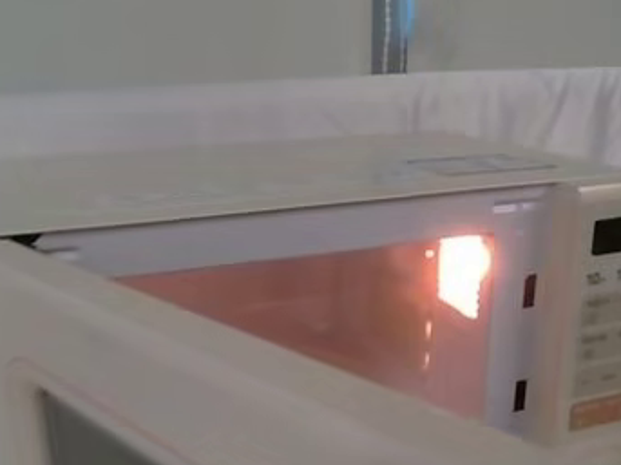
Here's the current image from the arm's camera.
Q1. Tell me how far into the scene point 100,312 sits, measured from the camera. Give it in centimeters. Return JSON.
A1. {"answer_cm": 24.6}

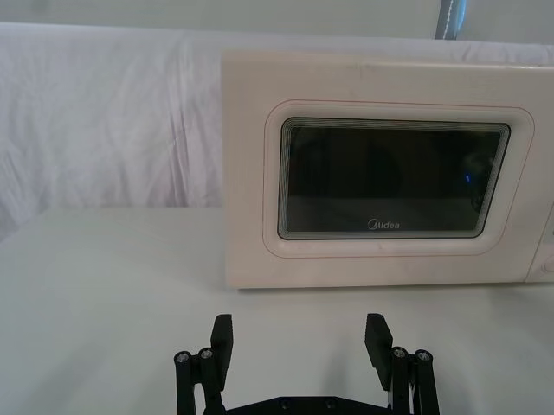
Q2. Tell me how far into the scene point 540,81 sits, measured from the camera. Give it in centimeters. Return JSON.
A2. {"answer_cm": 31.2}

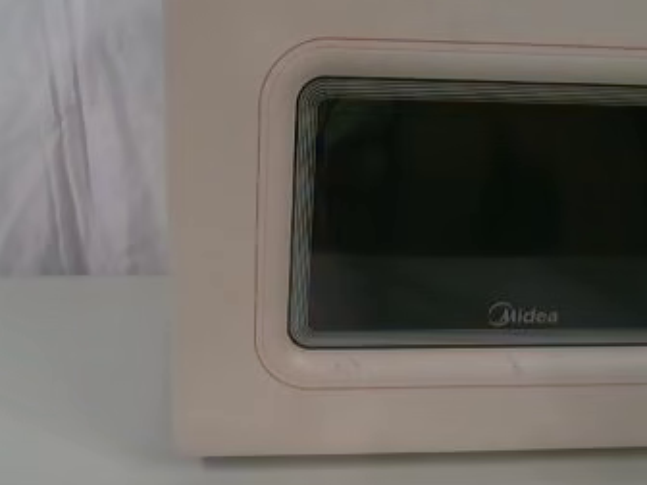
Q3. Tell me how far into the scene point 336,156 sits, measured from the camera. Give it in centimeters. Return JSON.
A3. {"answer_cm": 32.5}

